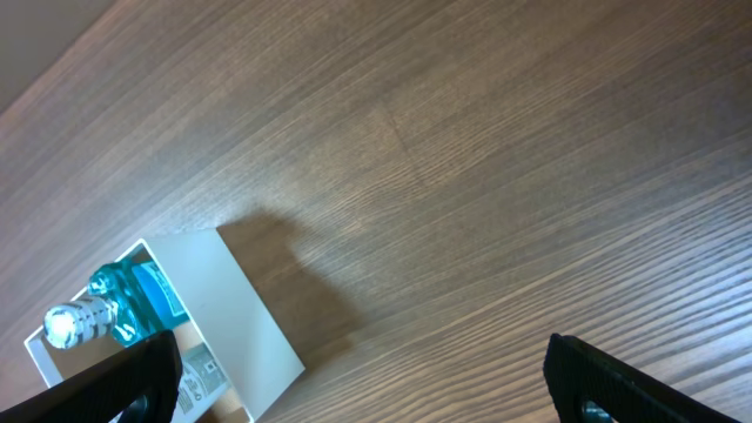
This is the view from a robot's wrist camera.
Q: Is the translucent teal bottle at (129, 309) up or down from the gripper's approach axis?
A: down
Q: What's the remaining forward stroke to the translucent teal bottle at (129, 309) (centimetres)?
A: 16.8 cm
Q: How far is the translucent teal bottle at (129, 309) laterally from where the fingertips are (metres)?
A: left 0.194 m
